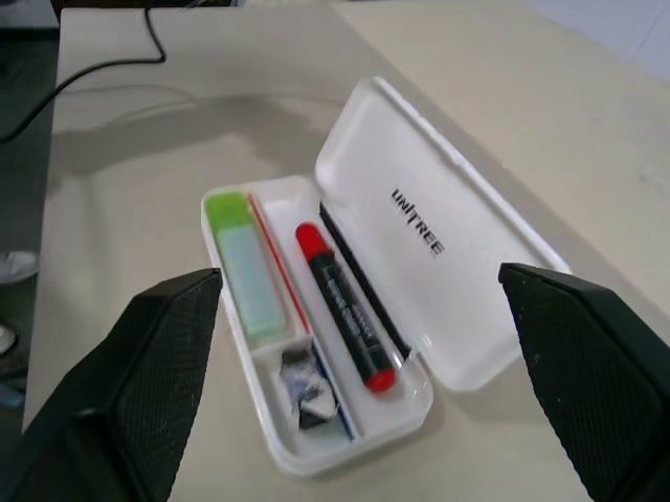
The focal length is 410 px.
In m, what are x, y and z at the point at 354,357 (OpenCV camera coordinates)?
(0.013, 0.057, 0.221)

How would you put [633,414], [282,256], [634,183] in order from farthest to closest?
[634,183] > [282,256] > [633,414]

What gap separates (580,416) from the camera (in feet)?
0.234

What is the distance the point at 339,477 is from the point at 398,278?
0.110m

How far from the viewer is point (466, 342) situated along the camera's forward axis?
201 millimetres

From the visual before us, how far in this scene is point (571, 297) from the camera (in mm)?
75

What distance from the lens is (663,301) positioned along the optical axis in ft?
0.922

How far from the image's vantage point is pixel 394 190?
248mm

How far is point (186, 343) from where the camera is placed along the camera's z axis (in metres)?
0.079

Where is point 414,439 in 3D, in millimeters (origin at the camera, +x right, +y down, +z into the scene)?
(42, 95, 205)

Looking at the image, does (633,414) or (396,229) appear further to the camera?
(396,229)

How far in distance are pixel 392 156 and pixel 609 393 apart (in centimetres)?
20.3

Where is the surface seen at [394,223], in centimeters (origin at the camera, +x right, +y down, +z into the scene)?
(3.8, -1.7, 24.7)

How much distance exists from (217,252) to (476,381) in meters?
0.165

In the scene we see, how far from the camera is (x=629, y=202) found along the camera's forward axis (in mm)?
359

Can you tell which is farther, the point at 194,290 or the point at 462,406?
the point at 462,406

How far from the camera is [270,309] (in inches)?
9.42

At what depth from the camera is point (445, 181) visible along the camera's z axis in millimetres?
217

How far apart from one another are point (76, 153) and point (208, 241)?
15.2 centimetres

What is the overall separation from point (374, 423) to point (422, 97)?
361mm

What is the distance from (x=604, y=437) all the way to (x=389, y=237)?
0.188 meters

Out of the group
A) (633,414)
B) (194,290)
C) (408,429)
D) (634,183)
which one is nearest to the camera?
(633,414)

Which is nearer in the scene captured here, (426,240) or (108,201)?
(426,240)
